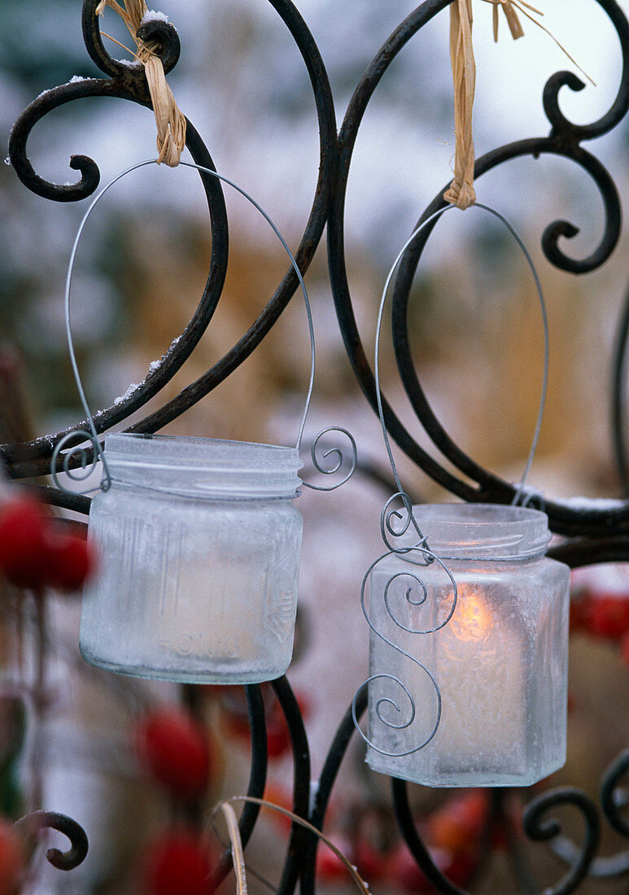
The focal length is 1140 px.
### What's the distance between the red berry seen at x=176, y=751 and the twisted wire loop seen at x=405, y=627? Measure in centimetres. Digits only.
10.6

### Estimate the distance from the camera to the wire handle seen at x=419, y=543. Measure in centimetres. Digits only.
41.8

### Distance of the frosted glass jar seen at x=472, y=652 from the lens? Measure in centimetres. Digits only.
42.4

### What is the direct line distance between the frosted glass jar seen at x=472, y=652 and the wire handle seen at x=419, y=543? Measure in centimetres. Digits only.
4.6

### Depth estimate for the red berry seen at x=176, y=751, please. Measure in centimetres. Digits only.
34.3

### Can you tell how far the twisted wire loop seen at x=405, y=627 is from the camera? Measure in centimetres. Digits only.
41.4

